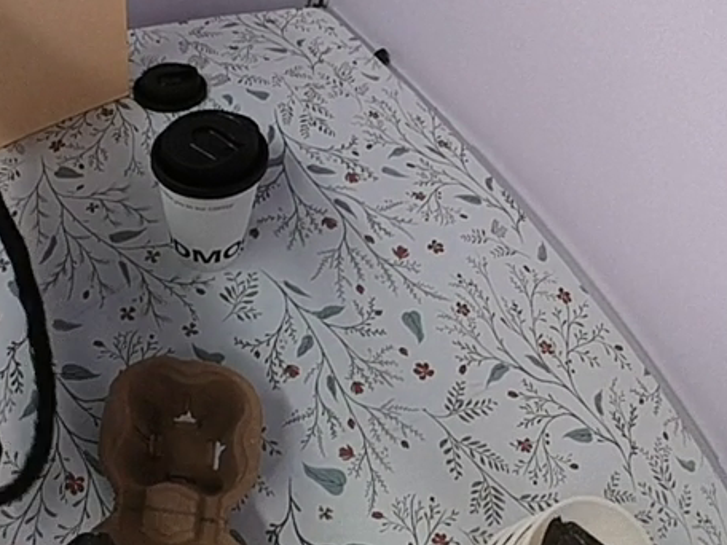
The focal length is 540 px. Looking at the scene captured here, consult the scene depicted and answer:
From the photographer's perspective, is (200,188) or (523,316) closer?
(200,188)

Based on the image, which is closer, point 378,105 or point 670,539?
point 670,539

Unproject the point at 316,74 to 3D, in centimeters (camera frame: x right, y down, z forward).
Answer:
(-5.9, -26.3, 68.5)

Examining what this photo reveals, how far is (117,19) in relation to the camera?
493 mm

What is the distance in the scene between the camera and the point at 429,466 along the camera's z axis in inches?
15.56

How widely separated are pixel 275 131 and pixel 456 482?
414 mm

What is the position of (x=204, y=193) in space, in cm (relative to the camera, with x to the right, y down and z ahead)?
(-11.0, -5.5, 36.5)

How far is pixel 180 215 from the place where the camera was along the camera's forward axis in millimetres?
392

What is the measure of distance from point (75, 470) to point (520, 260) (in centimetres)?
45.7

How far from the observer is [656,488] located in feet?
1.393

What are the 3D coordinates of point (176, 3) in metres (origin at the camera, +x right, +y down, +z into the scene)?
(-0.285, -0.423, 0.743)

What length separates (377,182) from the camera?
57.6 cm

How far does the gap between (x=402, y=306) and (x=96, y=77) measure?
1.354ft

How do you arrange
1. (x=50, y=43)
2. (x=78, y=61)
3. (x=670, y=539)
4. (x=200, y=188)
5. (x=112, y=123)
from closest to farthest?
(x=200, y=188) < (x=670, y=539) < (x=50, y=43) < (x=78, y=61) < (x=112, y=123)

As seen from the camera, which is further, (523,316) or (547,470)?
(523,316)

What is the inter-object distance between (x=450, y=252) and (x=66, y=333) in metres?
0.363

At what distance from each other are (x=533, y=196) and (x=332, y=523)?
0.441 m

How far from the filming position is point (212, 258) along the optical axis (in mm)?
439

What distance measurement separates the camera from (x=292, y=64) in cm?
68.9

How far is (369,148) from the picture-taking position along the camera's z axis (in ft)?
1.995

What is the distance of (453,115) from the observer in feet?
2.290

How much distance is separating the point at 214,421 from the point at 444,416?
0.181 m

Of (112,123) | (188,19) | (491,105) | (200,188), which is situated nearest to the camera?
(200,188)
